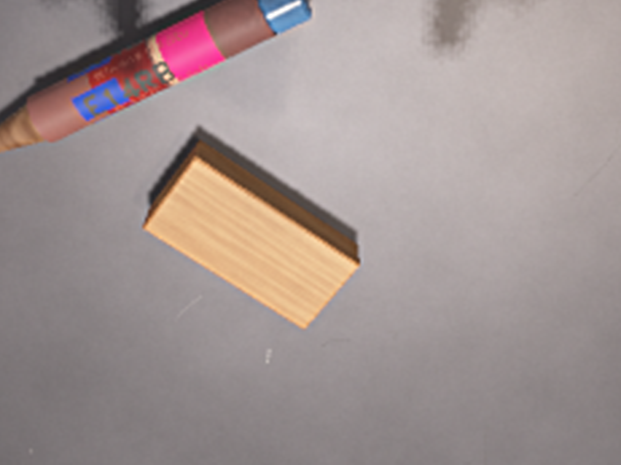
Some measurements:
(1) What's the camera depth reading for the block at 251,235? Answer in millimeters.
Solution: ~273 mm
(2) depth from camera for the marker at 151,65
Answer in millimeters.
Solution: ~249 mm
(3) Please determine whether point 412,383 is closer to the camera than point 213,127. True or false?
Solution: false
(4) Depth estimate for point 428,280, please. Answer in millimeters.
Solution: ~296 mm
